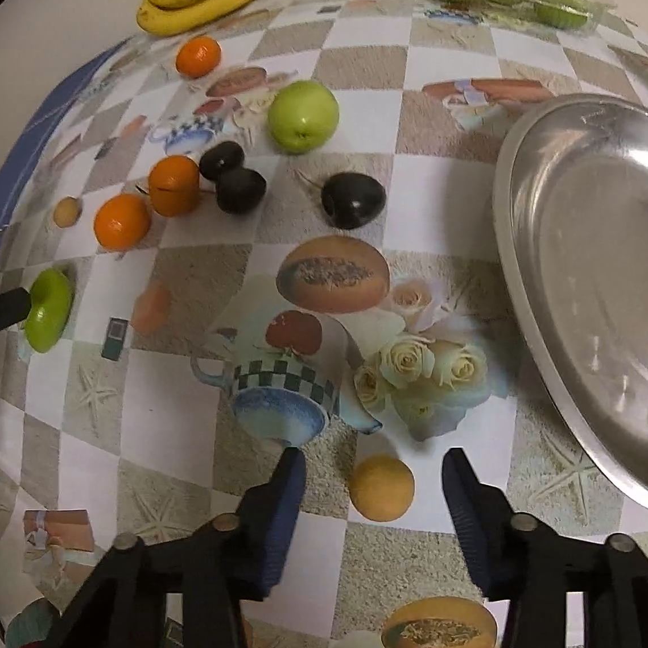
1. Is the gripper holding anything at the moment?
No, its jaws are open and don't appear to be holding anything.
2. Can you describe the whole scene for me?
A table is covered with a checkered cloth printed with flowers, fruit and a teapot. Real or toy fruit is scattered over it, including orange, green, yellow and dark pieces, with a shiny metal tray on the right. Two dark gripper fingers reach in from the bottom.
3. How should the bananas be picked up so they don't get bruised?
Grip them gently and lift them without squeezing hard.
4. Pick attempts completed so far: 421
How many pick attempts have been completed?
421 pick attempts
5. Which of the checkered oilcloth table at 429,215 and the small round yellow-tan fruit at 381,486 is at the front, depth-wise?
small round yellow-tan fruit
